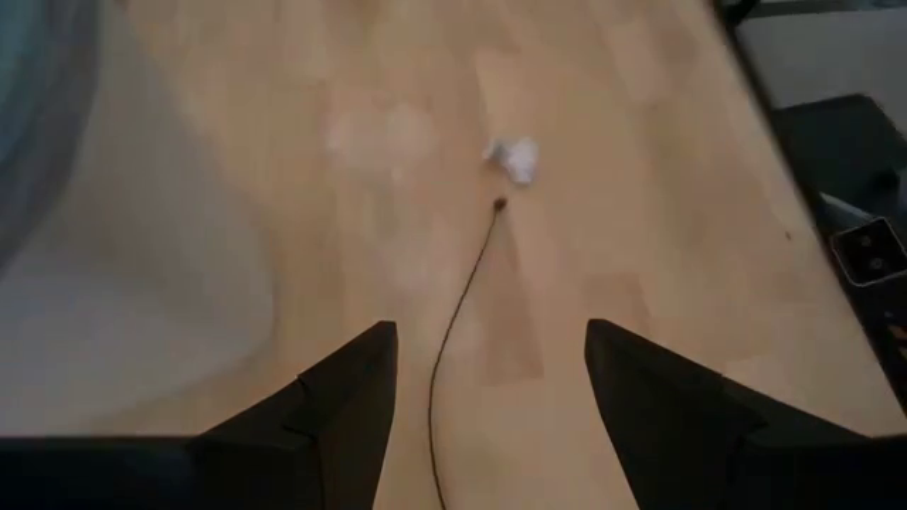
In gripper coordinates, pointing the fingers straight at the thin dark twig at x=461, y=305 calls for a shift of 0.8 centimeters left and 8.4 centimeters down.
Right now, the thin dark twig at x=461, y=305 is 21.1 centimeters from the gripper tips.
